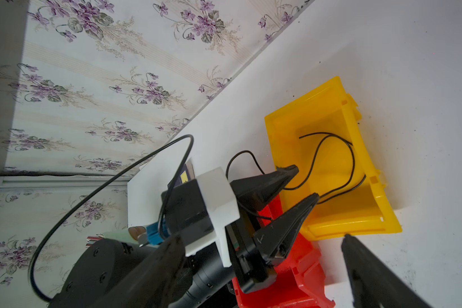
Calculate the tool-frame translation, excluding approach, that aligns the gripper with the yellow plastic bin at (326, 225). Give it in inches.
right by 3.5in, down by 4.6in
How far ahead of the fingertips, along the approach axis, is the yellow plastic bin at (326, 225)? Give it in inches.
4.4in
